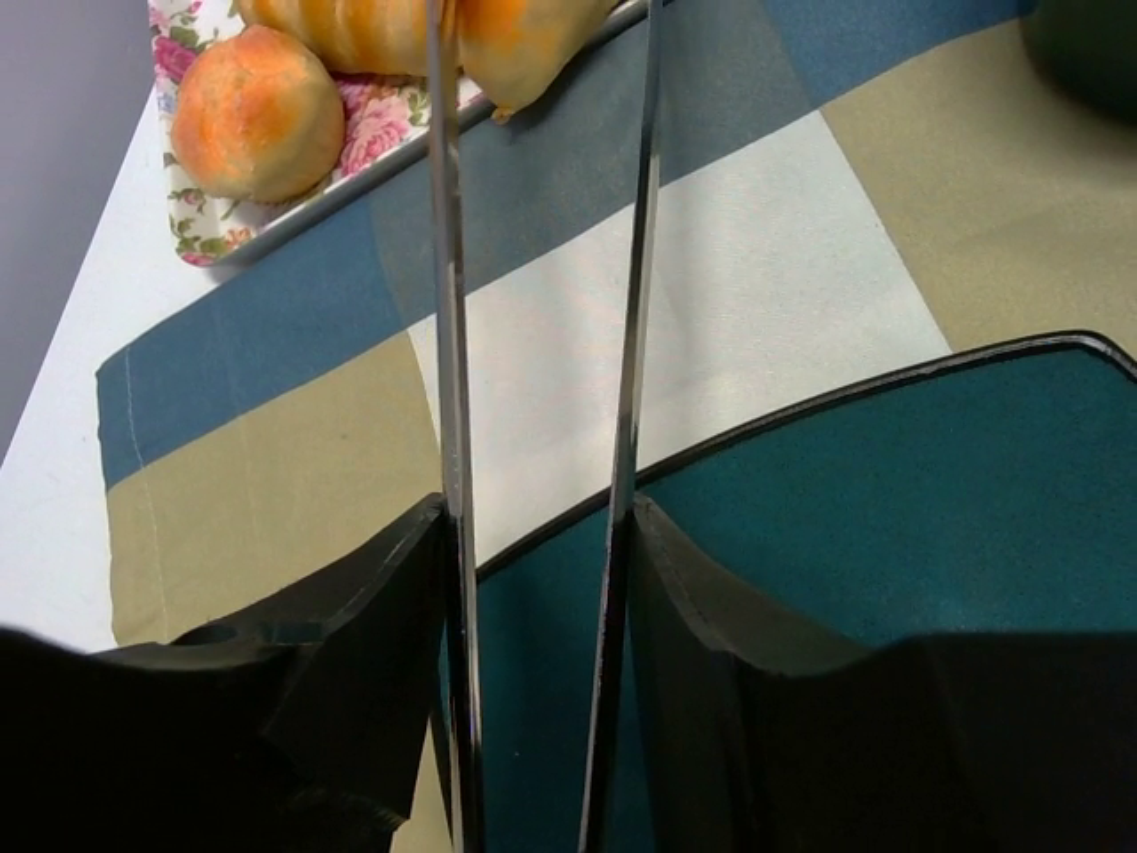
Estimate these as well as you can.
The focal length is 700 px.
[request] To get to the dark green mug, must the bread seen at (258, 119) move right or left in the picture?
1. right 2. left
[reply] 1.
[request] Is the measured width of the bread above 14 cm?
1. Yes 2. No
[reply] 2.
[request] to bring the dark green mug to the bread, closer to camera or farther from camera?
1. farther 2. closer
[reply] 1.
